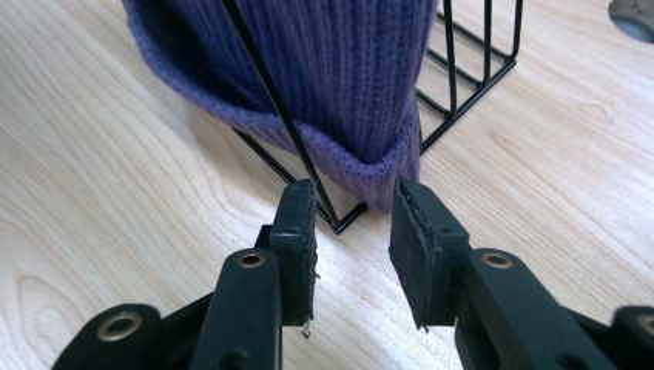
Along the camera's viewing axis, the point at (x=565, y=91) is 20.4 cm out.
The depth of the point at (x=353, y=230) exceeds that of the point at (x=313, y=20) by 7.8 cm.
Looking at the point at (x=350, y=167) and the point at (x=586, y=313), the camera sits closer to the point at (x=350, y=167).
